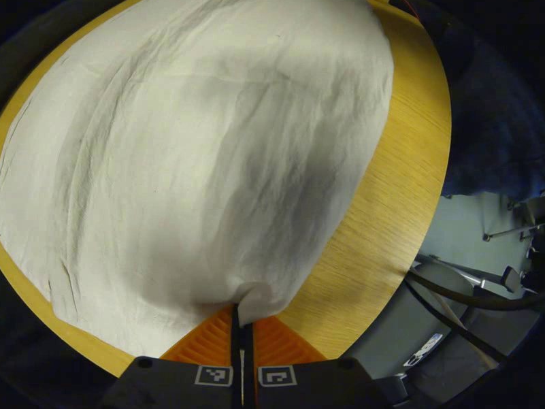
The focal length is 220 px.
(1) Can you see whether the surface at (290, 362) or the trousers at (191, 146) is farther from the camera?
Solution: The trousers at (191, 146)
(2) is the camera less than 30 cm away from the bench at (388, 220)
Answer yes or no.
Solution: Yes
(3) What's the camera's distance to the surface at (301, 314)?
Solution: 13.3 cm
